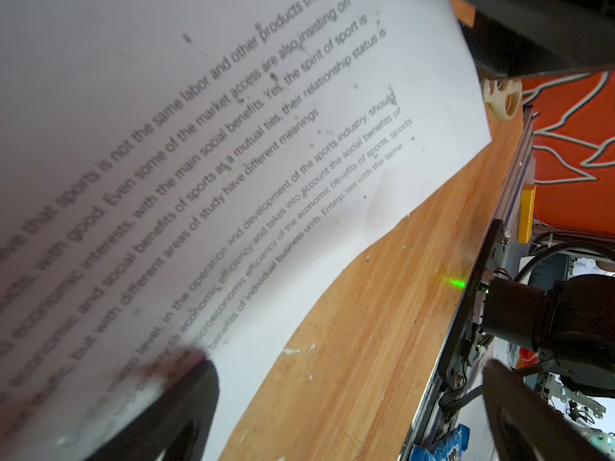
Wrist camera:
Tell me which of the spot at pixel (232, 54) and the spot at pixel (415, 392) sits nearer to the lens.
The spot at pixel (232, 54)
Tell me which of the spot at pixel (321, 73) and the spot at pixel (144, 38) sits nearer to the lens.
The spot at pixel (144, 38)
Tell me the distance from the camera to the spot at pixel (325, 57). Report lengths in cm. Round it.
~9cm
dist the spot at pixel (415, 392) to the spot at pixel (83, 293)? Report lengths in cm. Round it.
~24cm
